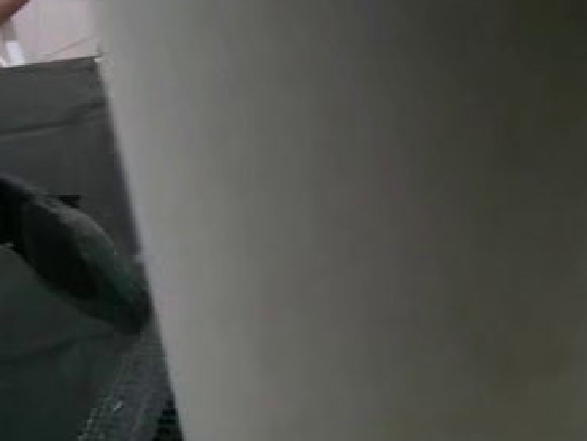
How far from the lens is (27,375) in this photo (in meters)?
0.310

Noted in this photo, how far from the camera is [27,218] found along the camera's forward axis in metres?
0.202

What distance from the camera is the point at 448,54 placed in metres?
0.040

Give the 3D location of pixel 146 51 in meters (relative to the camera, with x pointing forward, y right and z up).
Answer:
(0.048, -0.011, 0.013)

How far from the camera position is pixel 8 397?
0.986ft

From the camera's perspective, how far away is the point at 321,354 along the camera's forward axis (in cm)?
5.4

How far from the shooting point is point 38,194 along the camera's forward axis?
20.3 centimetres

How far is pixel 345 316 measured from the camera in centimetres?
5.2

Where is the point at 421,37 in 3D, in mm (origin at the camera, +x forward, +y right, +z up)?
(40, 8, 12)

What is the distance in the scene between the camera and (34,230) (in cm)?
20.2

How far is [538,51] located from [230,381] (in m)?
0.039

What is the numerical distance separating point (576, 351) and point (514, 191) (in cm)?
1.6

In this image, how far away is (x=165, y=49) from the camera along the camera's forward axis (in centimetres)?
4.7

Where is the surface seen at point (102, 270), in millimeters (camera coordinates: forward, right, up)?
(191, -56, -14)

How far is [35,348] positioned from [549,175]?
0.320 metres
